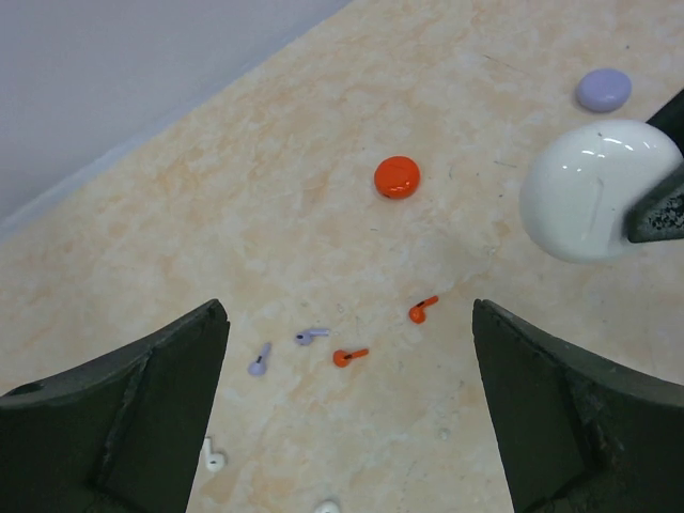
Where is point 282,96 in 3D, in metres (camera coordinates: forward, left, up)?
(0.562, 0.088, 0.217)

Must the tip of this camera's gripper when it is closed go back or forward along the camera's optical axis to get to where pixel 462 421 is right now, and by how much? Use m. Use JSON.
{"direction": "forward", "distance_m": 0.191}

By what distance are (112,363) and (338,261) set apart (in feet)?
1.133

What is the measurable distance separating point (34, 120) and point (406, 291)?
19.86 inches

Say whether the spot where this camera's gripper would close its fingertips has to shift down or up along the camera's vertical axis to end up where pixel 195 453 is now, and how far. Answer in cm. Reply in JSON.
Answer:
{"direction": "down", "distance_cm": 3.7}

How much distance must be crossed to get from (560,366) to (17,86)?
2.048 ft

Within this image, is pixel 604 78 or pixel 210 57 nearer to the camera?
pixel 604 78

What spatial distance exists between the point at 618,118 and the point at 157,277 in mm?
529

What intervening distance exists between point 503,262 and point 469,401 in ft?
0.429

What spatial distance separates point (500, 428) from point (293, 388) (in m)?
0.292

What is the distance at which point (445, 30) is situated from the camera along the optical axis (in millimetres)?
542

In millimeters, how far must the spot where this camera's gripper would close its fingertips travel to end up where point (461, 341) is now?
246

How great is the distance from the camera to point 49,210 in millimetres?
581

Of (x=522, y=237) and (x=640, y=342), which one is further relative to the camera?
(x=522, y=237)

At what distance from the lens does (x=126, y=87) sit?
54.5 centimetres

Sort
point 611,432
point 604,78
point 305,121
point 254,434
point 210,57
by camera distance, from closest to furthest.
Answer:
point 611,432, point 254,434, point 604,78, point 305,121, point 210,57

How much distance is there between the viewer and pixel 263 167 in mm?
515

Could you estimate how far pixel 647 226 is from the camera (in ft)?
0.409

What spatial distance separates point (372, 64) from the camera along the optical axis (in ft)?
1.797

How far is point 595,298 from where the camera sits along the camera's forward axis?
1.167 ft

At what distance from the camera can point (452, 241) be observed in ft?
1.349

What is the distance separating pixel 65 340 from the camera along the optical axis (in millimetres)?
475

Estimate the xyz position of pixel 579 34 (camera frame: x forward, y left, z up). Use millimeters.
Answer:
(484, -273, 261)

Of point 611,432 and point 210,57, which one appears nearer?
point 611,432

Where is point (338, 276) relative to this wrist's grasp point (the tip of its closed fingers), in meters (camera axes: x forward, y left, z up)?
(0.276, 0.010, 0.000)

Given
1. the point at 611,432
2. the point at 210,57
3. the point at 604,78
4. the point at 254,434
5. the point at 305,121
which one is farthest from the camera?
the point at 210,57

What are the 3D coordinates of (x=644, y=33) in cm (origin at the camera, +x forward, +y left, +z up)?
(46.3, -33.3, 25.0)
